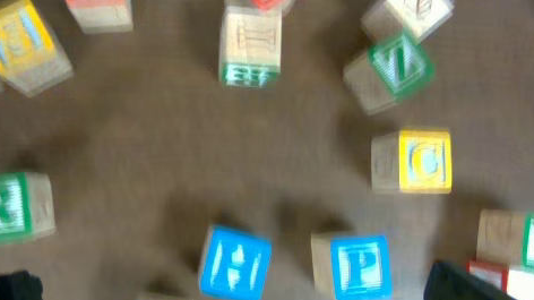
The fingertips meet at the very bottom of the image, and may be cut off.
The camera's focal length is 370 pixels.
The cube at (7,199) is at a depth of 174 millimeters.
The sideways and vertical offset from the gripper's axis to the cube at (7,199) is 102 millimeters left and 22 millimeters down.
